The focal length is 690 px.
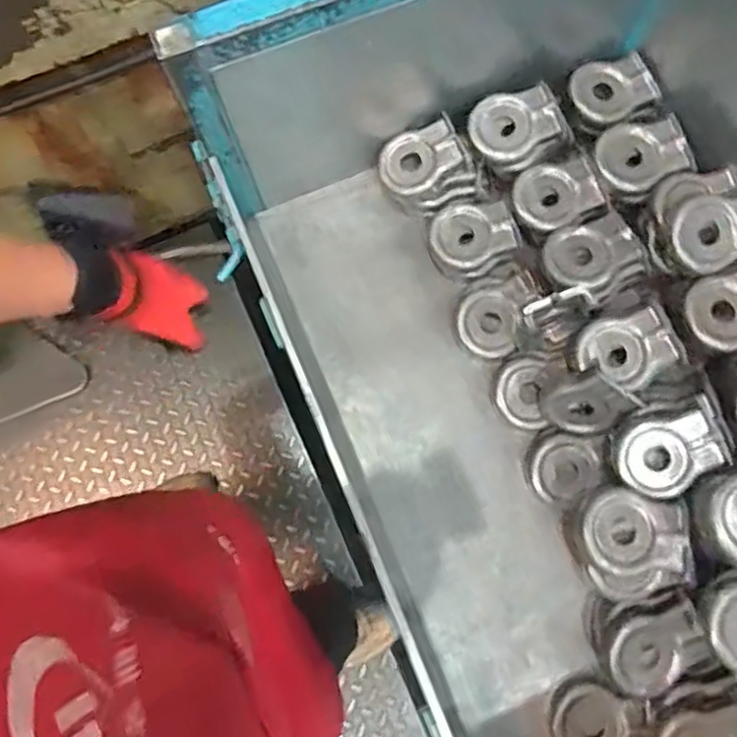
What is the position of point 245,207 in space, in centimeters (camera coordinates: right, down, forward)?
(-16.7, -22.4, 93.1)

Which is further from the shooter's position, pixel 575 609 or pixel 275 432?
pixel 275 432

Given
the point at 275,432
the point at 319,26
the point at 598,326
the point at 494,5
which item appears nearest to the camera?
the point at 319,26

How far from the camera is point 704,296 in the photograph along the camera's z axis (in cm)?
86.5

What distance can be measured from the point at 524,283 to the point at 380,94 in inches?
12.53

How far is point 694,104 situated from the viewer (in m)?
0.982

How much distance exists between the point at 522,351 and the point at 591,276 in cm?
14.0

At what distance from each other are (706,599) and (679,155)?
544 mm

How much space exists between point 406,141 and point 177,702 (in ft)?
2.478

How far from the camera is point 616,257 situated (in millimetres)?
879

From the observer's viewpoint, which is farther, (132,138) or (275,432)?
(275,432)

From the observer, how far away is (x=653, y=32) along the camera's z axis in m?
0.926

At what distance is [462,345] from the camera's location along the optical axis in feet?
3.134

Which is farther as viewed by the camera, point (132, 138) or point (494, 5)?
point (132, 138)

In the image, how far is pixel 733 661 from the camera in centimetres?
77.8

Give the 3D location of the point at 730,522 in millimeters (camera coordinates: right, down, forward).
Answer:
(412, 172, 787)

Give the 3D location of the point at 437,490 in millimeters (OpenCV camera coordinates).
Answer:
(94, 158, 931)

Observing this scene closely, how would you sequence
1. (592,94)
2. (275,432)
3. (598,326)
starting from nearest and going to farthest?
1. (598,326)
2. (592,94)
3. (275,432)

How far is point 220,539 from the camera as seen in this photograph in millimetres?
599

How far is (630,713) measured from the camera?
0.867 meters

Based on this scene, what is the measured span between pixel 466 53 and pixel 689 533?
626mm

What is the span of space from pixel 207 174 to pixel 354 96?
0.670 feet

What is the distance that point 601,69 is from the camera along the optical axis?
3.048 feet
